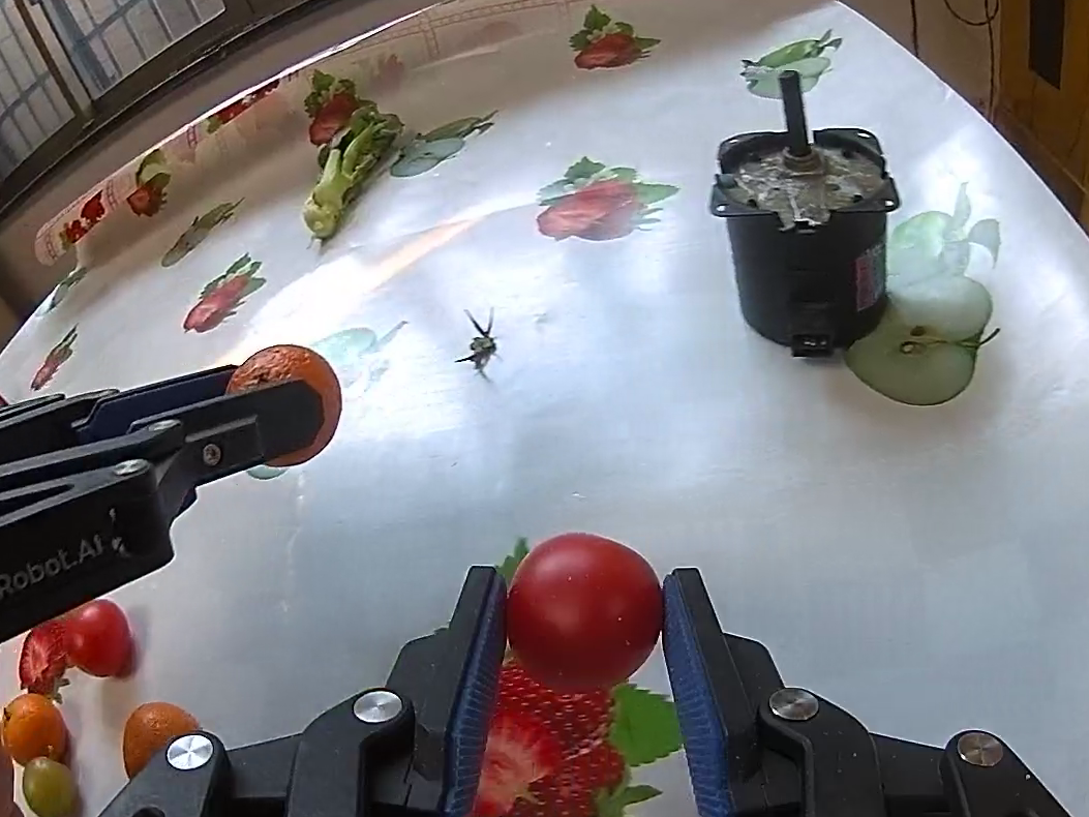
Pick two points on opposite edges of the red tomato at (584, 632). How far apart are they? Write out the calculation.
True size ≈ 3.0 cm
Edges: (584, 534), (584, 689)
Size in pixels = 689 − 534 = 155 px
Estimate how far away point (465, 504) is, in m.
0.216
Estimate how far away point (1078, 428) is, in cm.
14.2
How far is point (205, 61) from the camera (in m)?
1.099
